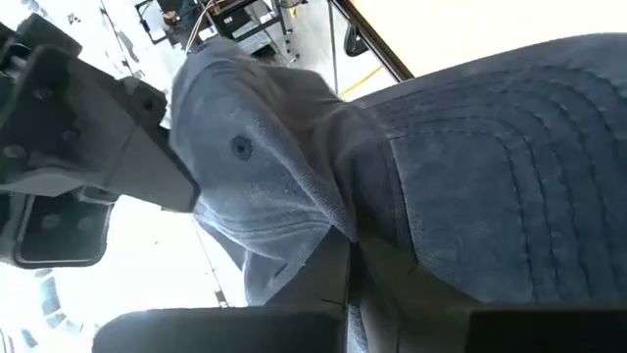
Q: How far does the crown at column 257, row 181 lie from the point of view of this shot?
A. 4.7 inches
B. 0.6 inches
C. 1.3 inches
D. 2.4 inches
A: A. 4.7 inches
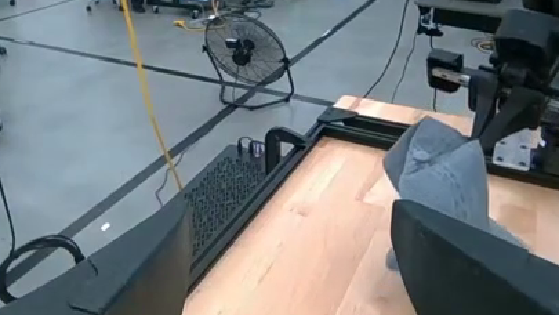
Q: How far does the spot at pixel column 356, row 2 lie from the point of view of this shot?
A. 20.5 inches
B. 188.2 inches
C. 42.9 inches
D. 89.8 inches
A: B. 188.2 inches
